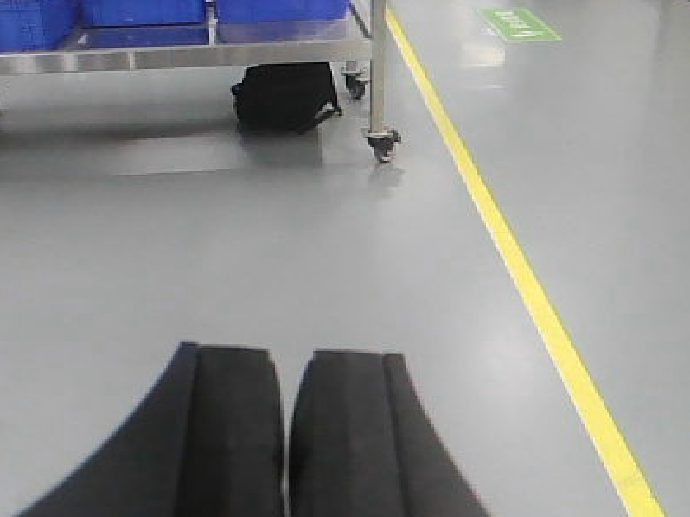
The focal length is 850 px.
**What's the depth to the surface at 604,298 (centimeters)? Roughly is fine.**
195

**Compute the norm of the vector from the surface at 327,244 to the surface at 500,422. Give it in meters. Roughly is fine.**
0.74

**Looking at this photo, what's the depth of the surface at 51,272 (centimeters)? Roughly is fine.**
199

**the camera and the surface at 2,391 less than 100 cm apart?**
No.

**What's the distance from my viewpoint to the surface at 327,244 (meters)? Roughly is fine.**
2.14

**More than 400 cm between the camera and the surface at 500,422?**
No.

